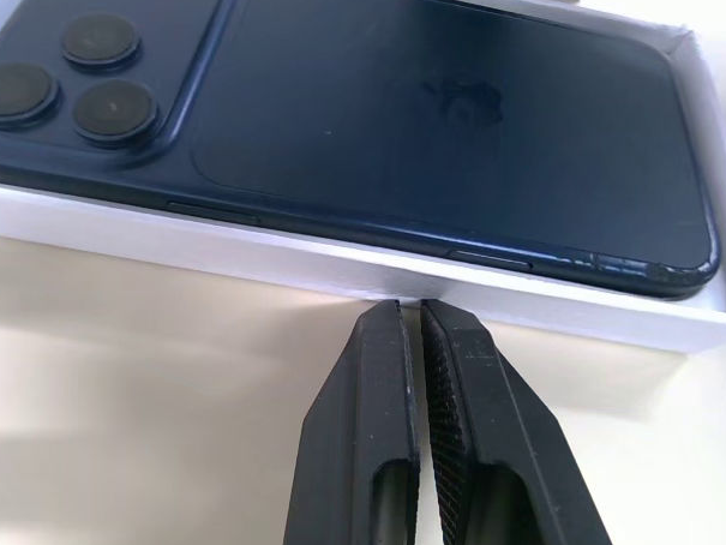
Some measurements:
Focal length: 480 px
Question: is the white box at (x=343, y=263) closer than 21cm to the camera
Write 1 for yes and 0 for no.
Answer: 1

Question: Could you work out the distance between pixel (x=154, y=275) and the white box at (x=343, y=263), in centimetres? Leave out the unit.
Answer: 4.6

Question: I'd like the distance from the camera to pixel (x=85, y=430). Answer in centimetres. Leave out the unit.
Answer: 9.0

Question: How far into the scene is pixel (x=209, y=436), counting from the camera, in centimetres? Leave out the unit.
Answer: 9.1

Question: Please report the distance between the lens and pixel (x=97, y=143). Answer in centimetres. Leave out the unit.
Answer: 9.3

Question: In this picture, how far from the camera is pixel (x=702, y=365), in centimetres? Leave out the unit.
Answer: 10.4

